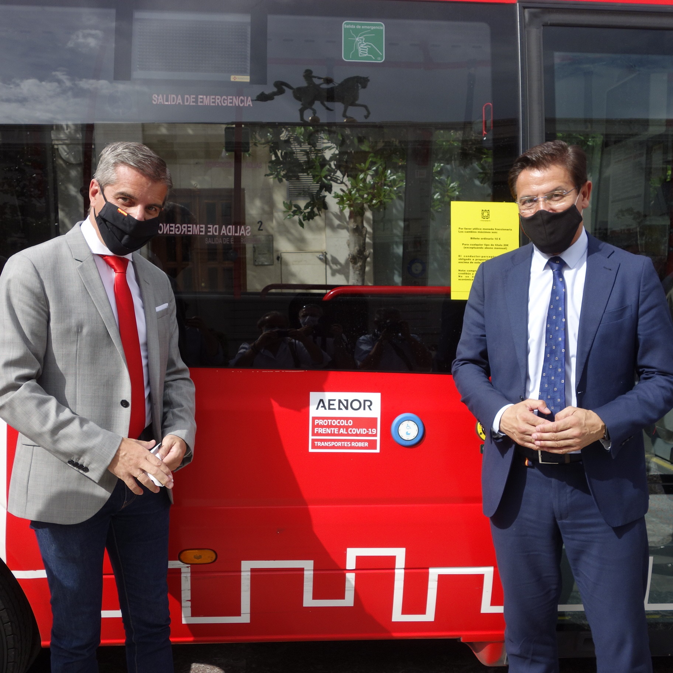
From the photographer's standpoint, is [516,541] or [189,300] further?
[189,300]

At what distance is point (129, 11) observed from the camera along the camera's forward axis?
2.26 metres

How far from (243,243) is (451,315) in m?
0.82

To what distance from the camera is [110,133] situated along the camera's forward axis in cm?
228

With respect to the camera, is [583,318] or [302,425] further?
[302,425]

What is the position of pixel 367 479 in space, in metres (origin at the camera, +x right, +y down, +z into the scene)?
(0.12, 0.54, 2.37)

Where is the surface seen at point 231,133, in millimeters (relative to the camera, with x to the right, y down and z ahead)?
(-384, -740, 2301)

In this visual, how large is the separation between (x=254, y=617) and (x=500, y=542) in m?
0.99

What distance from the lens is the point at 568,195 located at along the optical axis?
1929mm

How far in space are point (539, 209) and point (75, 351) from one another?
1.46 metres

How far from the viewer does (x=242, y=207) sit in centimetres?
230

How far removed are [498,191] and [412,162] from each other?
0.34 meters

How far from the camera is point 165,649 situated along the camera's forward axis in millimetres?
2115

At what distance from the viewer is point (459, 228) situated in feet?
7.68

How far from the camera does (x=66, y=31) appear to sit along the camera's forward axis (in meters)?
2.25

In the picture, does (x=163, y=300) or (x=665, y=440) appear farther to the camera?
(x=665, y=440)

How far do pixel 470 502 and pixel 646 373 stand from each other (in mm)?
849

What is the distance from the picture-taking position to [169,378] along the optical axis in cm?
216

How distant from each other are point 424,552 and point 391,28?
1953 millimetres

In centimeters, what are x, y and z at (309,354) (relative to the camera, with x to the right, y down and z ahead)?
(-10, 7, 236)

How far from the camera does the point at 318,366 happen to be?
92.7 inches
